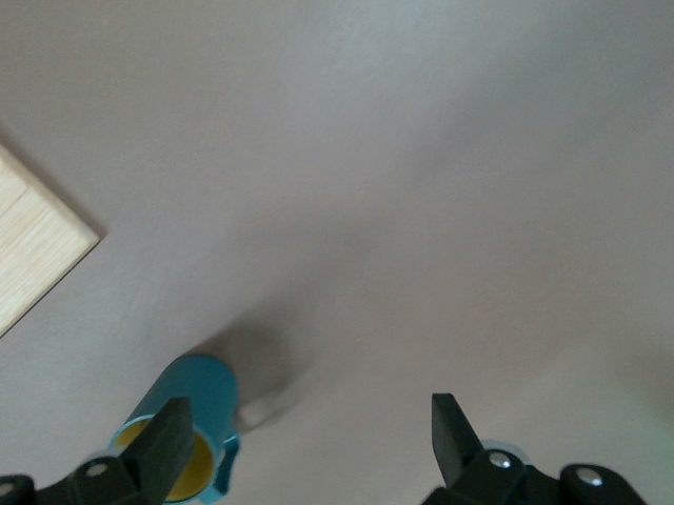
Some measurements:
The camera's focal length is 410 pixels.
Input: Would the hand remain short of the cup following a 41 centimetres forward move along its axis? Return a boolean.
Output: False
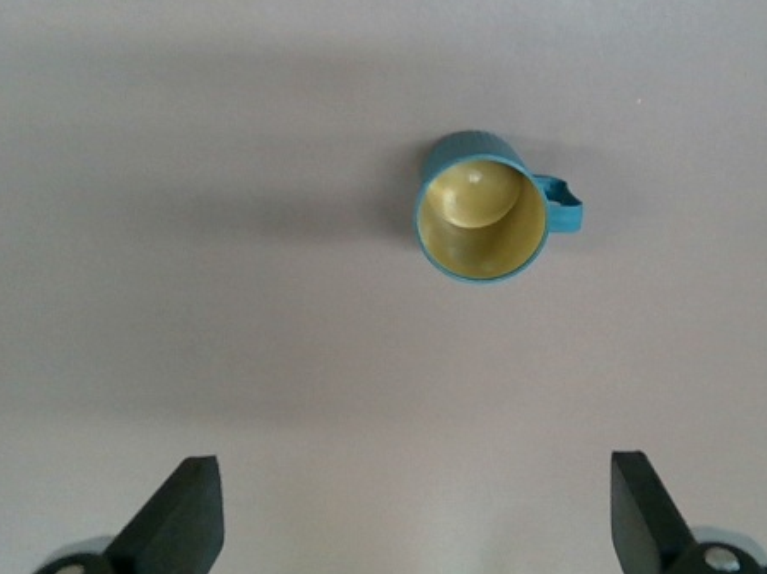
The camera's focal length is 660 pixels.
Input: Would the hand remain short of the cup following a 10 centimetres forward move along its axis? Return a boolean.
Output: True
